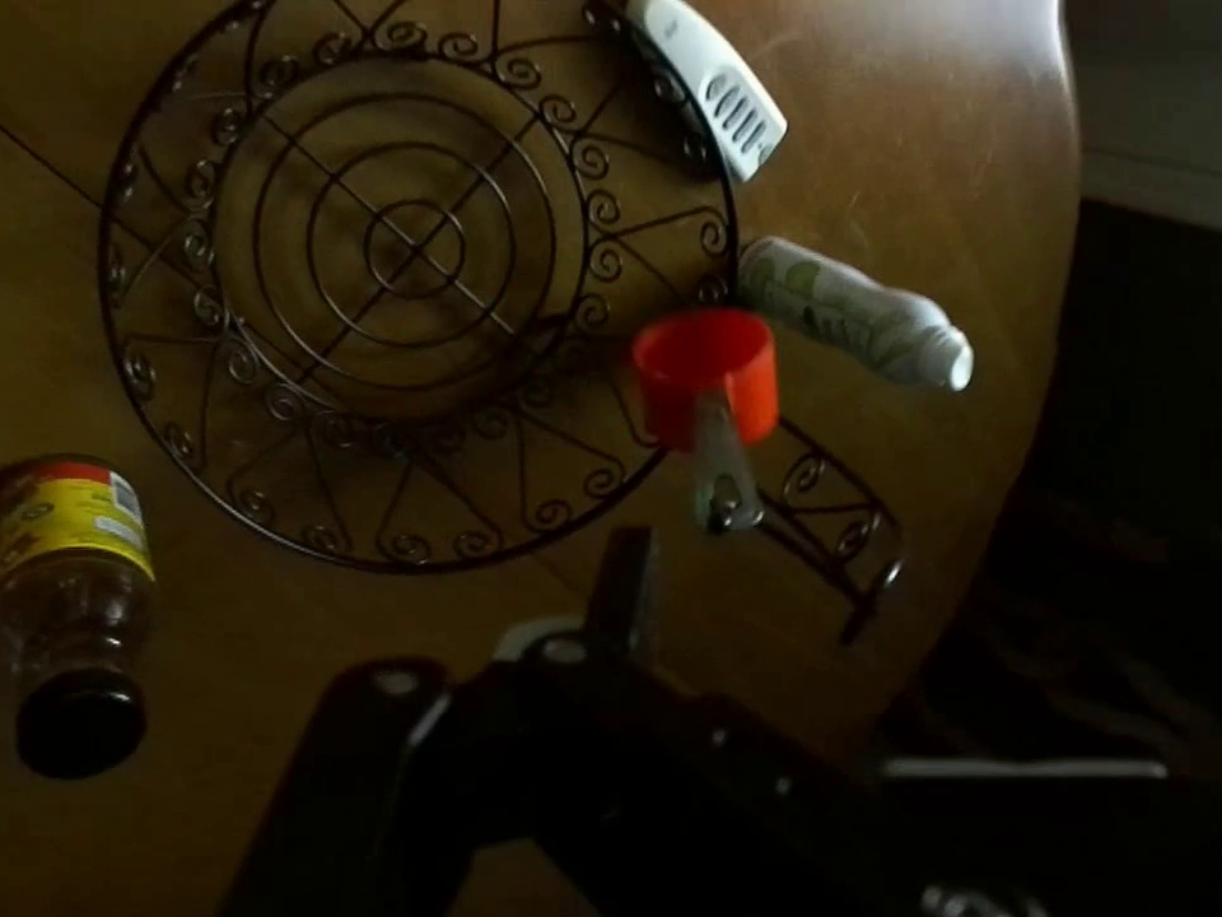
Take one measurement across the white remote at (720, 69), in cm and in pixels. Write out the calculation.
True size ≈ 3.9 cm
Edges: (689, 90), (741, 56)
Size in pixels = sqrt((741 - 689)^2 + (90 - 56)^2) = 62 px
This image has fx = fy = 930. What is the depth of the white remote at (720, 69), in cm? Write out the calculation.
Distance = focal length * true size / size in pixels = 930 * 3.9 / 62 = 58.5 cm
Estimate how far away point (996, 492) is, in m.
0.971
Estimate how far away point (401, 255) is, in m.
0.531
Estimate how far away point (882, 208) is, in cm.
71.6
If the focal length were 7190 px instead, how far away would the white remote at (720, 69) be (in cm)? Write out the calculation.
Distance = focal length * true size / size in pixels = 7190 * 3.9 / 62 = 452.3 cm
